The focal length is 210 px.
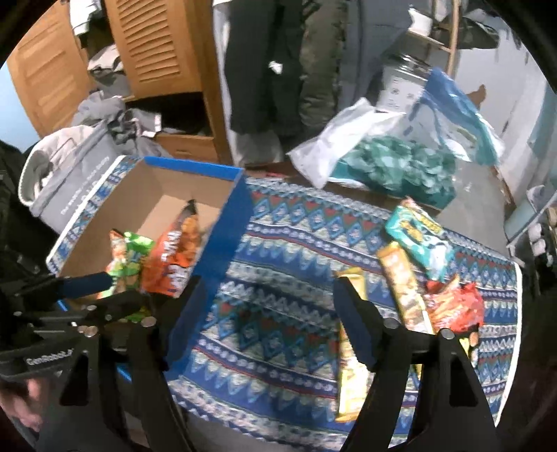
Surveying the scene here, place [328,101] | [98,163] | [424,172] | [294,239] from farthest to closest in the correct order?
[98,163]
[328,101]
[424,172]
[294,239]

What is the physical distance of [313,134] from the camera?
49.7 cm

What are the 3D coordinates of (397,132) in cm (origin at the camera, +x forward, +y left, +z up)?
(47.8, -35.3, 25.4)

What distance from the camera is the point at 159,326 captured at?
0.234ft

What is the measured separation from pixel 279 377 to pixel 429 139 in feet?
1.799

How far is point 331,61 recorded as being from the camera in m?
0.340

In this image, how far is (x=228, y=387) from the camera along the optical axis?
21.6cm

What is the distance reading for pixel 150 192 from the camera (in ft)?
1.285

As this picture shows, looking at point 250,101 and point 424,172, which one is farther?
point 250,101

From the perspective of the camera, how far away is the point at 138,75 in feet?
1.887

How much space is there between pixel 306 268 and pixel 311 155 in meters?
0.293

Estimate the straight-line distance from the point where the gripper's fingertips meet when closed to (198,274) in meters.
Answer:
0.128

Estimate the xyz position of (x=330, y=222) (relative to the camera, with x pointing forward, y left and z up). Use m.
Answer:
(0.351, -0.102, 0.005)

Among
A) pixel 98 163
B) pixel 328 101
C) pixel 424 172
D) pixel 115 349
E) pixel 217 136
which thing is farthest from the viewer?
pixel 217 136

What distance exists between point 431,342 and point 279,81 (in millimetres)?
579

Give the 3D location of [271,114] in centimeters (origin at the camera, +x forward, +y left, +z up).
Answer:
(53.3, -0.6, 30.0)

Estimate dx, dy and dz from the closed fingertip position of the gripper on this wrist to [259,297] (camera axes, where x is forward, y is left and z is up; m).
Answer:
(0.155, 0.014, -0.064)

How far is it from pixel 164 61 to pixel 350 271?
0.818m

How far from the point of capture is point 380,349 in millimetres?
62

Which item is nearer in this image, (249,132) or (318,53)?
(318,53)

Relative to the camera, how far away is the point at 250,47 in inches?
15.19

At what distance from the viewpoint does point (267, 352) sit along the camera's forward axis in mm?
246

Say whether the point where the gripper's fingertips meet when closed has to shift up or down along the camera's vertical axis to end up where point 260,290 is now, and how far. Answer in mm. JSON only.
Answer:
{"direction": "down", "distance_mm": 55}

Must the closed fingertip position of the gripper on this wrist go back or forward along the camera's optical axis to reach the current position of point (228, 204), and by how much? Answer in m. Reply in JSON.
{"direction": "forward", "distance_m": 0.137}

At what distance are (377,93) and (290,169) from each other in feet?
1.421

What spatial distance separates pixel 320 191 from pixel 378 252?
0.150m

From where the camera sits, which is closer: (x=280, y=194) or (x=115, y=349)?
(x=115, y=349)
